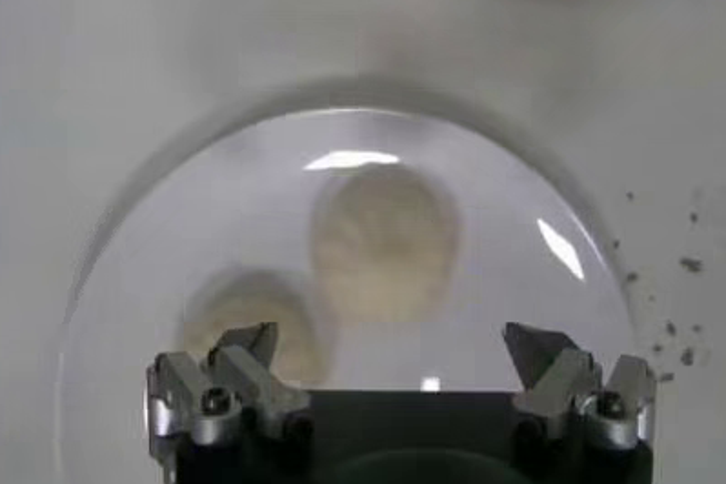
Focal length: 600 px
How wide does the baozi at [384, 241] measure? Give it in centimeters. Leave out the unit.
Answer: 8.4
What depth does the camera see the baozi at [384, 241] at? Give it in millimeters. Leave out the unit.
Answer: 341
